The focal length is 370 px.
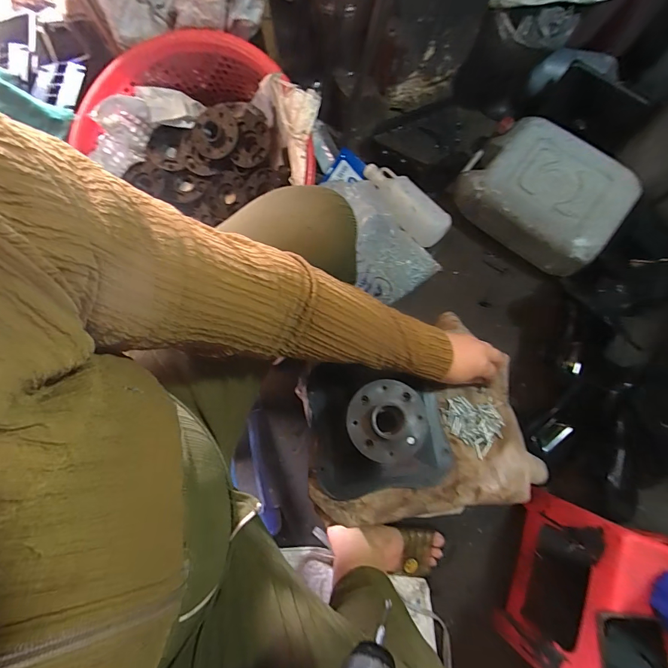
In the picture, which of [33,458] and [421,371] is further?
[421,371]

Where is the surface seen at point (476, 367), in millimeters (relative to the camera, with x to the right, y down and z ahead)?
(180, 42, 468)

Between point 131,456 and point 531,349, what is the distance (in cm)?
79.9

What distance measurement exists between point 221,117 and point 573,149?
74.7 cm

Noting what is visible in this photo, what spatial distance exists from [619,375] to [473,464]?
0.447 m

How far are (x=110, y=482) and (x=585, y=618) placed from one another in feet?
2.033

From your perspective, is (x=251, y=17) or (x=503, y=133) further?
(x=503, y=133)

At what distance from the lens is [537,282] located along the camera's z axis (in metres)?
0.827

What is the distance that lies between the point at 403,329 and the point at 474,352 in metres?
0.118

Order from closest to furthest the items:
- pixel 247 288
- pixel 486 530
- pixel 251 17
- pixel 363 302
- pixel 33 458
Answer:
pixel 33 458 → pixel 247 288 → pixel 363 302 → pixel 251 17 → pixel 486 530

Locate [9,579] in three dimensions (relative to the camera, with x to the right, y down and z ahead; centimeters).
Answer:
(-12.4, 9.4, 14.2)

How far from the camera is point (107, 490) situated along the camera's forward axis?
183 mm

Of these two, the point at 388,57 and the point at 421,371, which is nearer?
the point at 421,371

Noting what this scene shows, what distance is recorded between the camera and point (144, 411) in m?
0.217

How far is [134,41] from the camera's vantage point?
644mm

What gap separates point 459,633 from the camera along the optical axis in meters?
0.690

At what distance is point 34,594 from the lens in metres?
0.148

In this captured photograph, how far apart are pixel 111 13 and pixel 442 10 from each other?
56.3 cm

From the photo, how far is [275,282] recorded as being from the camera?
293 mm

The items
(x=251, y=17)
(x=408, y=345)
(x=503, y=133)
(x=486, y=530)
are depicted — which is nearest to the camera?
(x=408, y=345)

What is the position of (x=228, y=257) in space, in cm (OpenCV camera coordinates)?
(-7.4, -5.4, 26.1)

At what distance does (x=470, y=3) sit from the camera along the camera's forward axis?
0.661 meters

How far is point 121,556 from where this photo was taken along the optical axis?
7.23 inches
